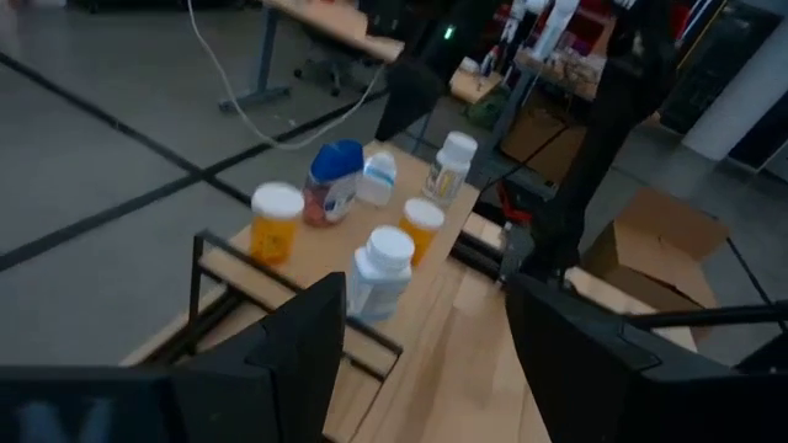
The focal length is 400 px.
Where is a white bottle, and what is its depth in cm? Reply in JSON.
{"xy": [378, 277], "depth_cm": 33.2}
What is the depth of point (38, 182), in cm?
163.1
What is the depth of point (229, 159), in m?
2.209
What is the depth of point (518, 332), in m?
0.099
